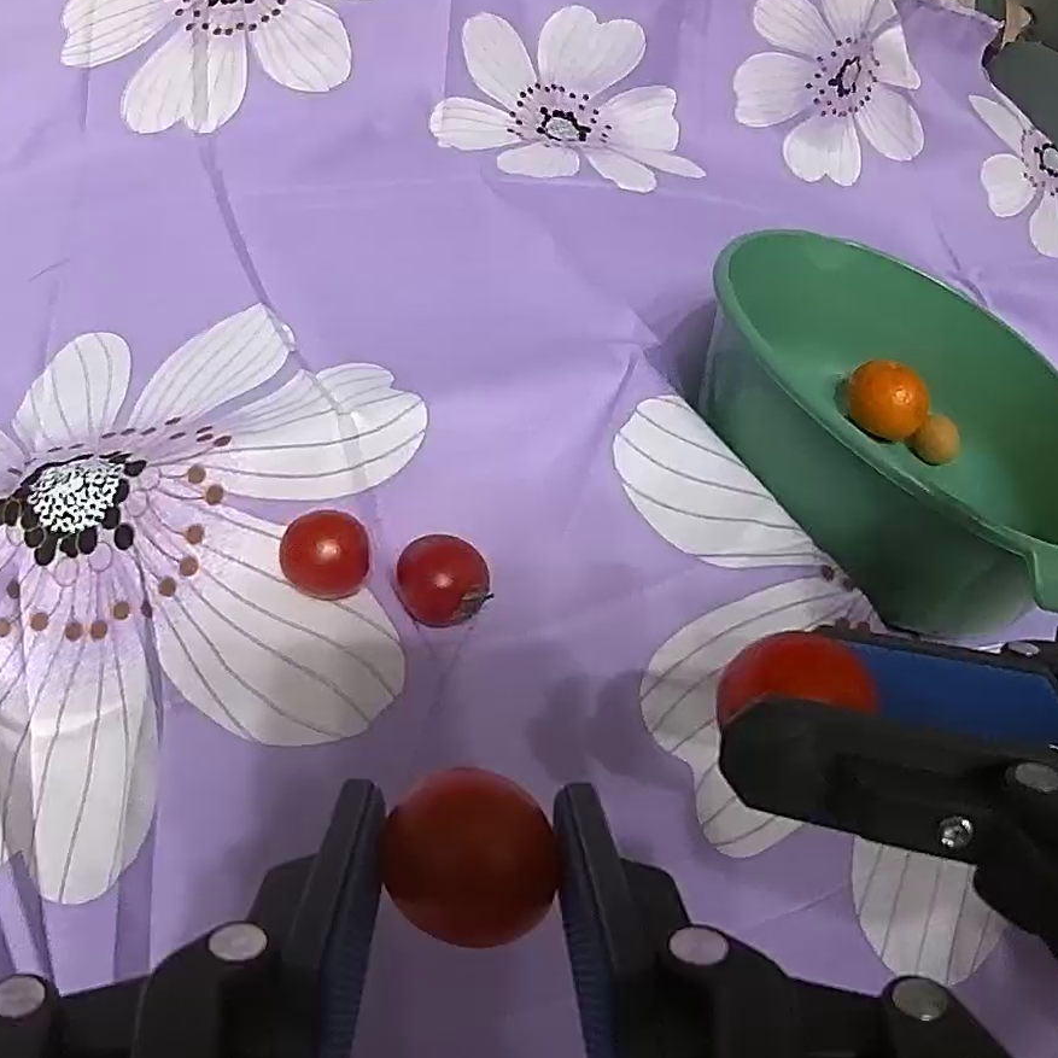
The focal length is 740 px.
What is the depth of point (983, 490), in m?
0.313
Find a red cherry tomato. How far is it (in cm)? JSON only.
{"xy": [472, 866], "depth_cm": 10.5}
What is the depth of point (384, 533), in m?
0.244
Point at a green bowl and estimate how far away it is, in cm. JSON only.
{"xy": [988, 535], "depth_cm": 18.6}
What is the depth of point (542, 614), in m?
0.237
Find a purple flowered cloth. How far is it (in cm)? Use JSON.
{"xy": [103, 240], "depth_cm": 33.7}
